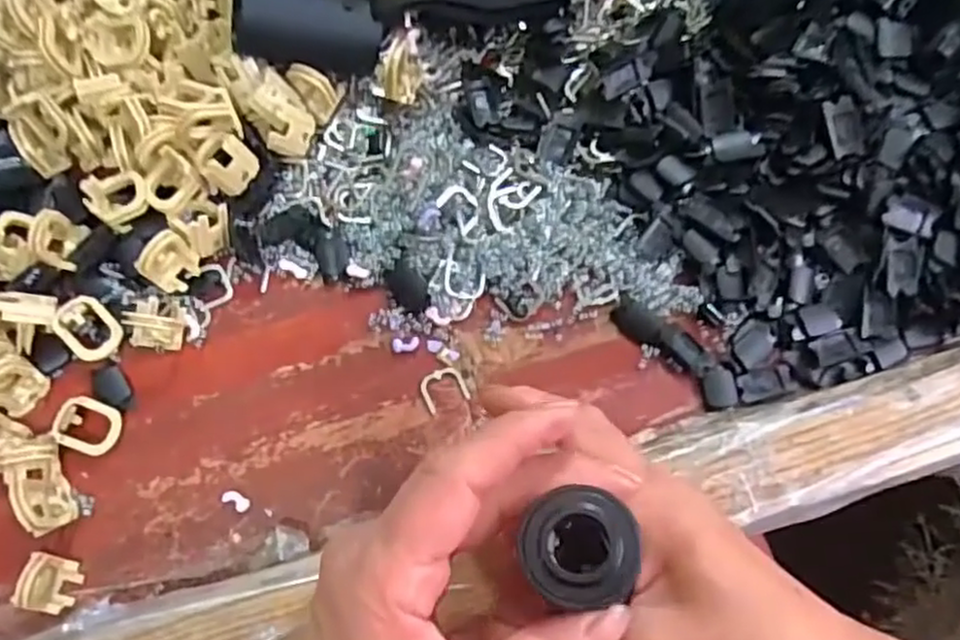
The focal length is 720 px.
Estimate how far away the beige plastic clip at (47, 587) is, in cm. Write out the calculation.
Endpoints: (15, 584), (76, 600)
Real size ≈ 2.5 cm
Apparent size = sqrt((76 - 15)^2 + (600 - 584)^2) = 63 px
Depth = focal length * real size / apparent size = 720 * 2.5 / 63 = 28.6 cm
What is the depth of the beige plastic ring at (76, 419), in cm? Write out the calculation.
Endpoints: (56, 413), (118, 440)
Real size ≈ 2.8 cm
Apparent size = sqrt((118 - 56)^2 + (440 - 413)^2) = 68 px
Depth = focal length * real size / apparent size = 720 * 2.8 / 68 = 29.6 cm
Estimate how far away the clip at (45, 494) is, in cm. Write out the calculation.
Endpoints: (28, 455), (55, 530)
Real size ≈ 3.2 cm
Apparent size = sqrt((55 - 28)^2 + (530 - 455)^2) = 80 px
Depth = focal length * real size / apparent size = 720 * 3.2 / 80 = 28.8 cm
